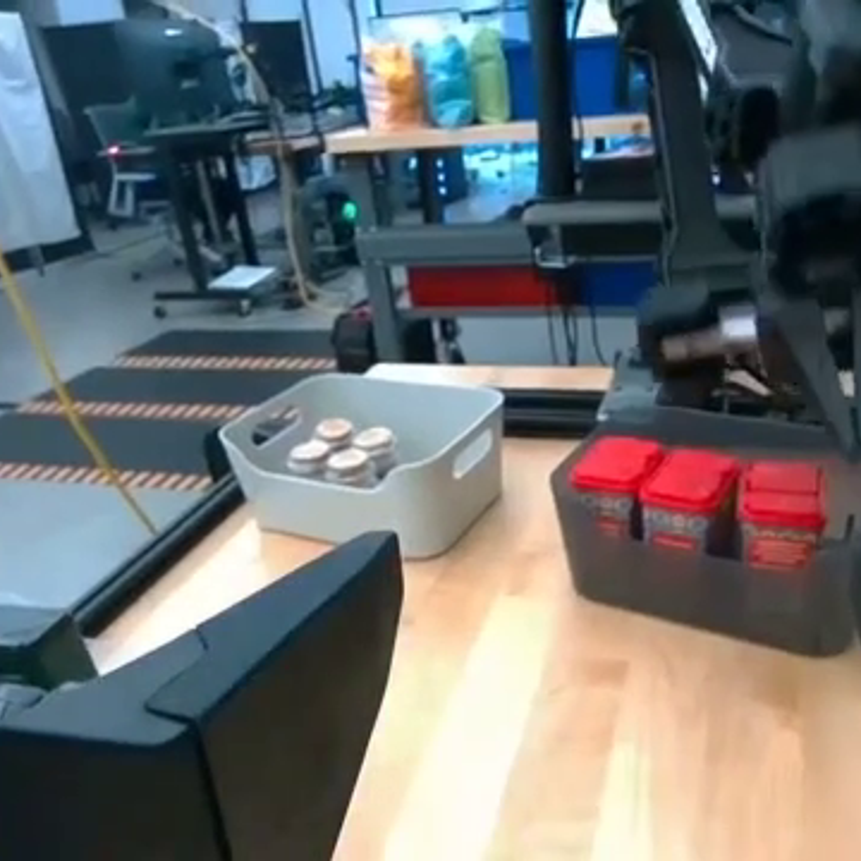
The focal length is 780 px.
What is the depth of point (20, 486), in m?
2.615
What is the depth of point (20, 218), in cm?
514.3
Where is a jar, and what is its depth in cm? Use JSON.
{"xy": [376, 441], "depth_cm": 61.0}
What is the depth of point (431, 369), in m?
0.914
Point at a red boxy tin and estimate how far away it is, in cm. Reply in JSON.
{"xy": [615, 467], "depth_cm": 48.4}
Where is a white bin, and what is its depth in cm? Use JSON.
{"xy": [434, 493], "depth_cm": 53.7}
